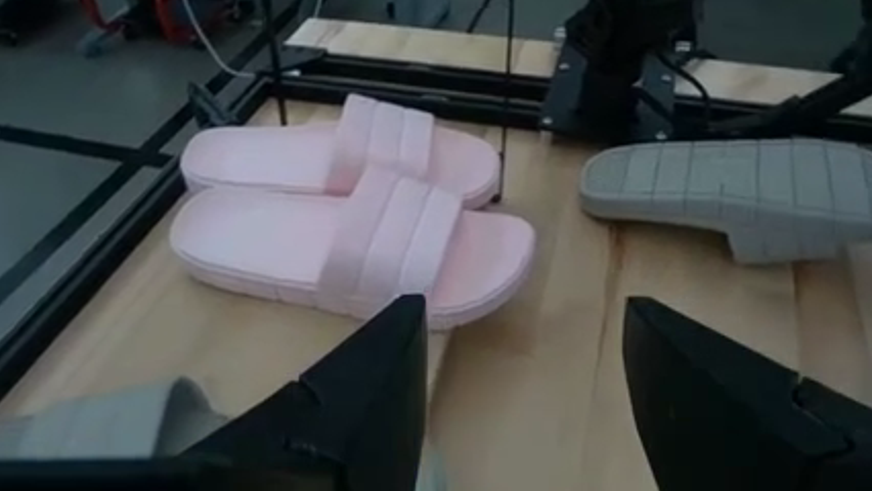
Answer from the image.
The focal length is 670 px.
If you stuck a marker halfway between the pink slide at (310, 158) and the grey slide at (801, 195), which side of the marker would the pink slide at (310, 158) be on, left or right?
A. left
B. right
A
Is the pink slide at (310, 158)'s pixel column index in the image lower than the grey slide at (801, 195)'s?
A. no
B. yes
B
